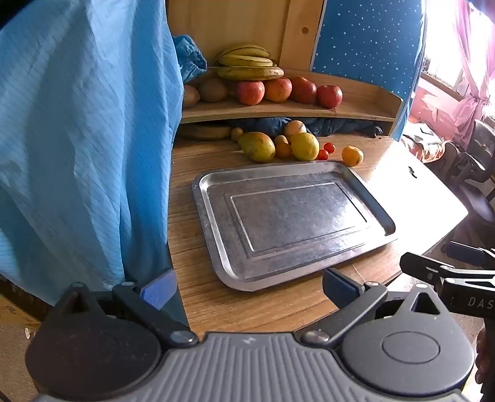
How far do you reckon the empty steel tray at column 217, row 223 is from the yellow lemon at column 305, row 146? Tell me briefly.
8.5 inches or so.
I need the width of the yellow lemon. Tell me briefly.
About 2.1 inches.
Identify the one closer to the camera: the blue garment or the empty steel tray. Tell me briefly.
The blue garment, I think.
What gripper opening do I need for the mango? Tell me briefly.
Around 2.3 inches, I'd say.
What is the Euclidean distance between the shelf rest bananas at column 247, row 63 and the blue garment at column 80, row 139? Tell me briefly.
Somewhere around 14.0 inches.
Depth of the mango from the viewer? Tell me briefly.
Somewhere near 14.5 inches.
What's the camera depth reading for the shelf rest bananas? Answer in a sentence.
The shelf rest bananas sits about 14.8 inches away.
